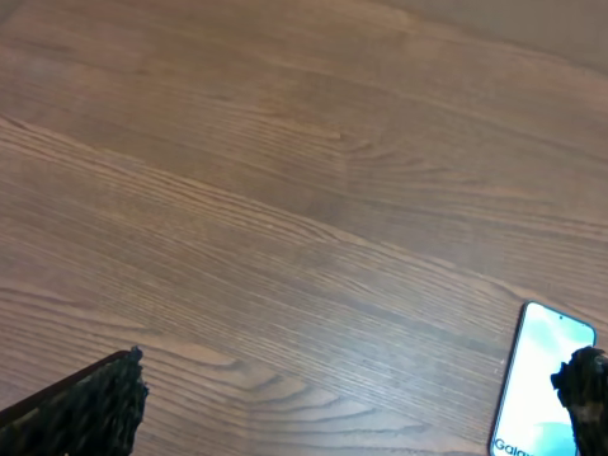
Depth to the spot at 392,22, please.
Estimated at 0.587 metres.

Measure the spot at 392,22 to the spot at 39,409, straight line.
Best guess: 0.635 metres.

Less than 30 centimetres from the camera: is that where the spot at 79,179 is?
no

